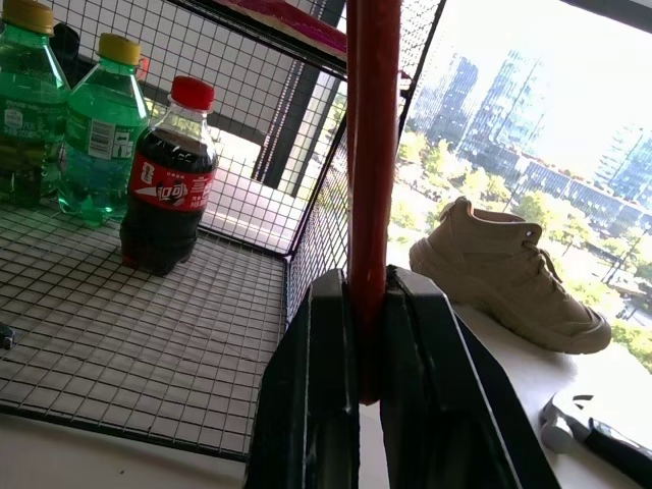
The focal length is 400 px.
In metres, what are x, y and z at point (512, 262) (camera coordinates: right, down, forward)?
(0.226, 0.024, 0.473)

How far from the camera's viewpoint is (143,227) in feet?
0.976

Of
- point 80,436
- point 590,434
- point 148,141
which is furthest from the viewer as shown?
point 590,434

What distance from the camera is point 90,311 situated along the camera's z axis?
0.866 feet

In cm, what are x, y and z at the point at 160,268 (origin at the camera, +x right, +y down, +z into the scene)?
(-12.9, 2.1, 31.8)

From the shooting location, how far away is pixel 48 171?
32.0cm

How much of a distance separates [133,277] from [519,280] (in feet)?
1.373

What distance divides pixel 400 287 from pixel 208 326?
24.6 cm

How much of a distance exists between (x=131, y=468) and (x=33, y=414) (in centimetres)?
5.6

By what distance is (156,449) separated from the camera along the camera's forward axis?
198 millimetres

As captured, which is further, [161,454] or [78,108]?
[78,108]

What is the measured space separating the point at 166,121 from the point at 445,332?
0.890ft

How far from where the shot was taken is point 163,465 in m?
0.193

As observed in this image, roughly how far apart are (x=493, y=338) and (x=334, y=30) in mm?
394

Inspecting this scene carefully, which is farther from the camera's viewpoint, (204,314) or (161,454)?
(204,314)

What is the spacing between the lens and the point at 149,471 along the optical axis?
0.617ft

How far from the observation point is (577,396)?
390 millimetres

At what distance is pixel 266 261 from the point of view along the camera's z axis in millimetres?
422

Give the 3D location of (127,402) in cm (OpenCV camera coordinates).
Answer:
(-10.6, 8.7, 21.6)

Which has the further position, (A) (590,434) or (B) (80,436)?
(A) (590,434)

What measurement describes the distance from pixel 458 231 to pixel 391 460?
0.449 meters

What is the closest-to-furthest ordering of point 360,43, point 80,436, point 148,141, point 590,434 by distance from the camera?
point 360,43 → point 80,436 → point 148,141 → point 590,434

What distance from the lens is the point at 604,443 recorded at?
0.339 m
